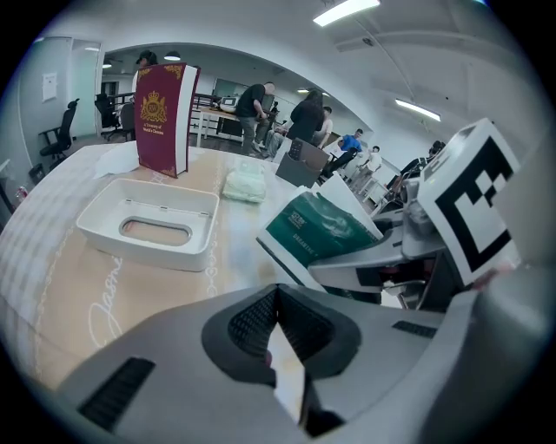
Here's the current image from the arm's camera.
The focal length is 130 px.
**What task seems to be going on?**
Handling a green-and-white pack with grippers

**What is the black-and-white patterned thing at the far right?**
A square fiducial marker

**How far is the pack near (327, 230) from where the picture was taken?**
The pack near (327, 230) sits about 5.0 in away.

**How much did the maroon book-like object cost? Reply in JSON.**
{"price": null, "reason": "can't tell from the photo"}

